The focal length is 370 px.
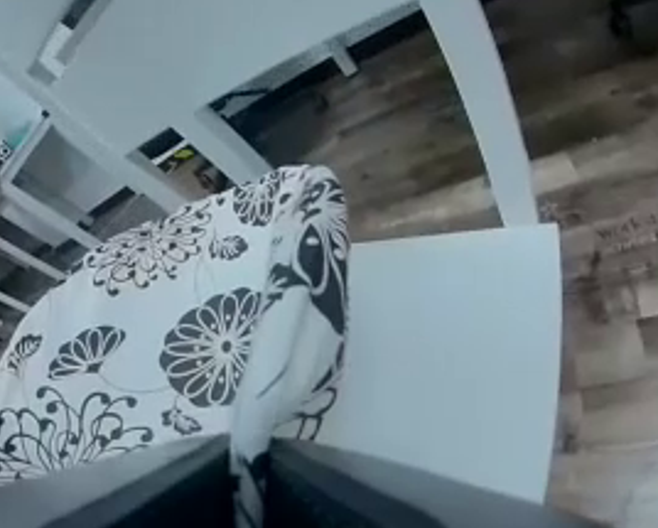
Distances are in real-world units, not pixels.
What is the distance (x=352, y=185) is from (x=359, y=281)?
0.790 meters

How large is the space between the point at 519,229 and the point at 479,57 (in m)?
0.136

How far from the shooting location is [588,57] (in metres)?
0.812

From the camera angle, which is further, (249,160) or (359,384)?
(249,160)

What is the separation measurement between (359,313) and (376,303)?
0.015 m

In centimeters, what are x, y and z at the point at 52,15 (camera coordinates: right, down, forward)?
(-19.6, -18.5, 19.5)

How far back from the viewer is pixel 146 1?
18.4 cm

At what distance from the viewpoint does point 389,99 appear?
1.142 m

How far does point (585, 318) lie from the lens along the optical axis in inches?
23.23

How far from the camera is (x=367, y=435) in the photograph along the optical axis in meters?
0.241

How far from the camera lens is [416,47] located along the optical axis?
1.198 m

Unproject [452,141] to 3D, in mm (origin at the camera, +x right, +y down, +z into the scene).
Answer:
(325, -313, 931)

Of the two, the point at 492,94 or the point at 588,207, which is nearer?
the point at 492,94

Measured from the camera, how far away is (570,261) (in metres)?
0.645

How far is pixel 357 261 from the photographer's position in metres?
0.306

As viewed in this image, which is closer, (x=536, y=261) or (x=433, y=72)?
(x=536, y=261)
